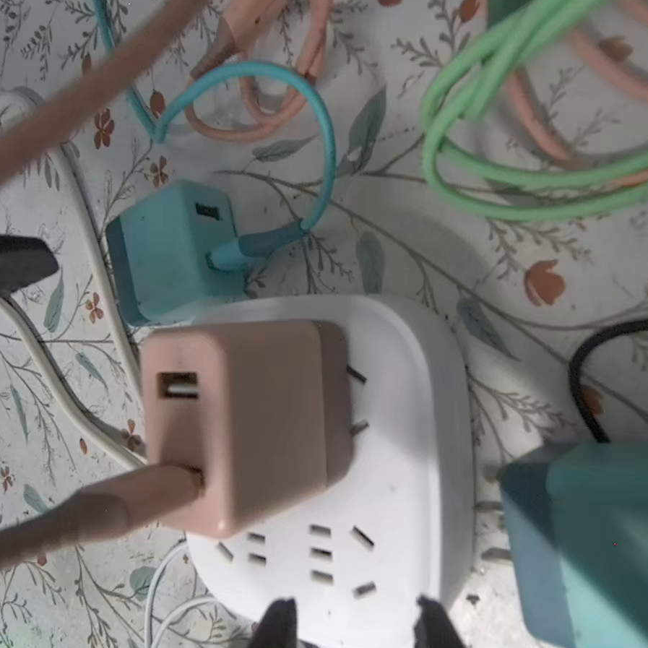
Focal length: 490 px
Passing an item from the spot of the white rounded plastic socket block at (373,545) to the spot of the plug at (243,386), which image direction does it move: right or left? Format: JSON
=> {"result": "left"}
If the photo were cut along a vertical line running between the white rounded plastic socket block at (373,545) and the plug, which piece would hold the plug, the right or left one? Format: JSON
=> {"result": "left"}
